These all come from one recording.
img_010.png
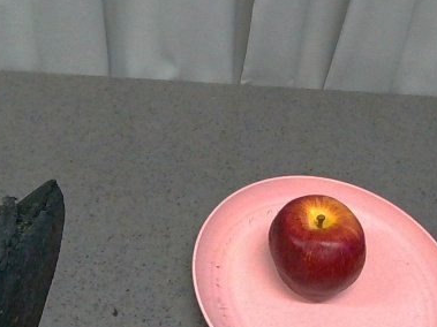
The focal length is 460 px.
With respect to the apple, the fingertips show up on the left side of the frame.
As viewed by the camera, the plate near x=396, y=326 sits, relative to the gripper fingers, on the right.
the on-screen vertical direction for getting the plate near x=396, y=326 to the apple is up
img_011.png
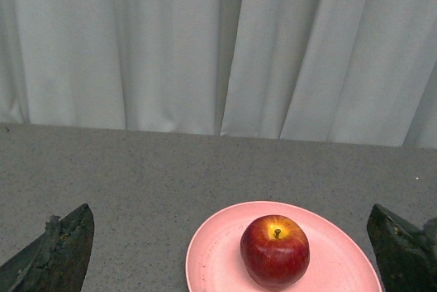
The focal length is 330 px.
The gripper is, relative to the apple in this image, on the left.
